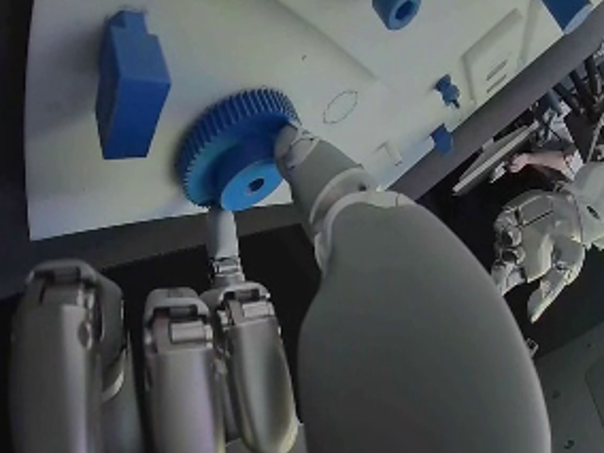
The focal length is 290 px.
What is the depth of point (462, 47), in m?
0.15
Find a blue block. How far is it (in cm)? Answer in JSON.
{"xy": [130, 79], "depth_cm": 4.8}
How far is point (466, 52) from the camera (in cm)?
16.4
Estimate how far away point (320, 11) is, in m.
0.07
